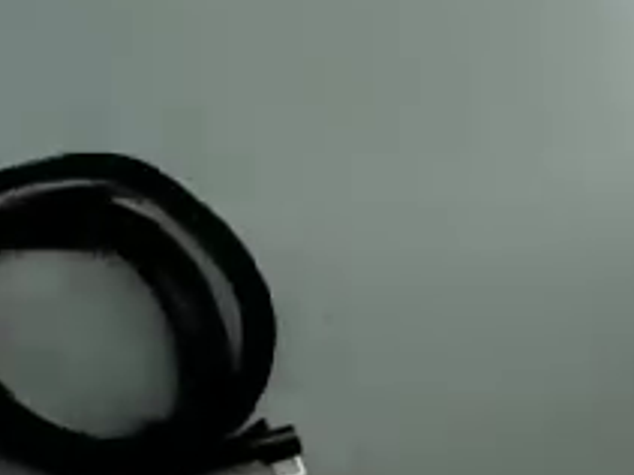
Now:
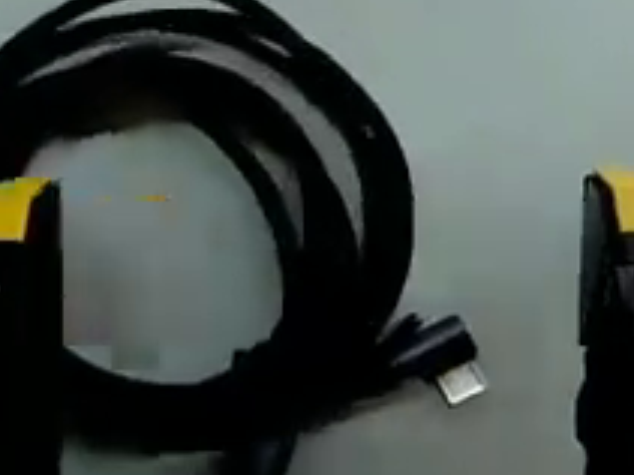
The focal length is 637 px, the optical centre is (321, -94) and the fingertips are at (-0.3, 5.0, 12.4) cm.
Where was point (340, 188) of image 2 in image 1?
[224, 320]
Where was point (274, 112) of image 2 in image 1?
[184, 259]
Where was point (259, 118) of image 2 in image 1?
[172, 260]
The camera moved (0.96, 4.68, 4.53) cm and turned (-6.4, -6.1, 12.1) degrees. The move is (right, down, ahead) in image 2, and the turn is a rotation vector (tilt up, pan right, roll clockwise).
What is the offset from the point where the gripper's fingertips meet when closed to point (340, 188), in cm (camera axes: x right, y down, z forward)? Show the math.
Match in image 1: (224, 320)
Lens distortion: too large to triangulate
Depth by eye ≈ 12.9 cm
Right of the camera ≈ 0.4 cm
Down from the camera ≈ 6.1 cm
Offset = (right, down, depth) − fingertips = (0.4, 6.1, 12.9) − (-0.3, 5.0, 12.4) = (0.7, 1.1, 0.5) cm
Is that point where the fingertips would close? maybe
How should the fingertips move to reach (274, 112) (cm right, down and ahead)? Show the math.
Match in image 1: (184, 259)
Lens distortion: too large to triangulate
Depth by eye ≈ 13.5 cm
Right of the camera = (x − centre x) × depth ÷ focal length = (274 − 321) × 13.5 ÷ 637 = -1.0 cm
Down from the camera = (y − centre y) × depth ÷ focal length = (112 − (-94)) × 13.5 ÷ 637 = 4.4 cm
Offset = (right, down, depth) − fingertips = (-1.0, 4.4, 13.5) − (-0.3, 5.0, 12.4) = (-0.7, -0.6, 1.1) cm
Is that point where the fingertips would close? maybe
